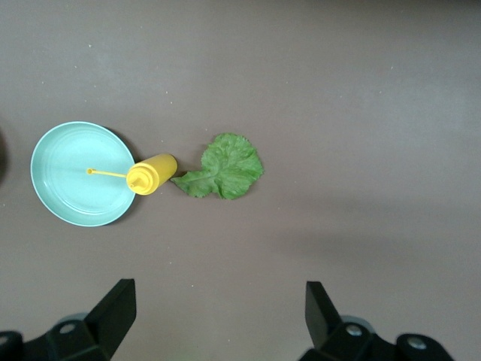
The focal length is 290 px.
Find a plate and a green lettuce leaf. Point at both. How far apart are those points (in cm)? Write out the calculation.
Plate: at (84, 199), depth ≈ 56.6 cm
Green lettuce leaf: at (231, 162), depth ≈ 54.0 cm
Difference across the image ≈ 29.7 cm
Depth difference = 56.6 − 54.0 = 2.6 cm
Distance = √(difference across the image² + depth difference²) = √(29.7² + 2.6²) = 29.8 cm
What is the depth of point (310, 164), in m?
0.55
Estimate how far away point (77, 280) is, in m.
0.61
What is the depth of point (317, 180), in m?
0.56
